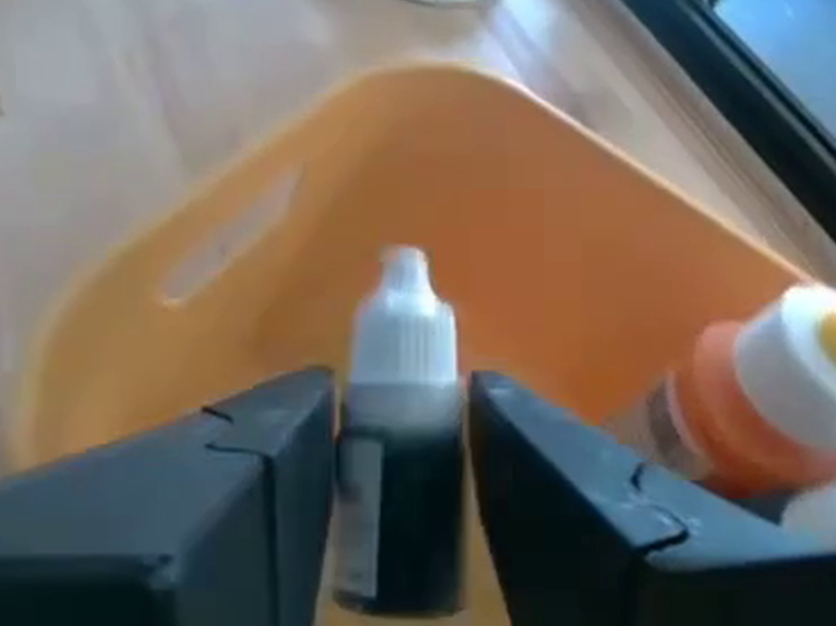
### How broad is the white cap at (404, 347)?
Roughly 0.014 m.

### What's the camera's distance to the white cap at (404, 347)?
Roughly 0.101 m.

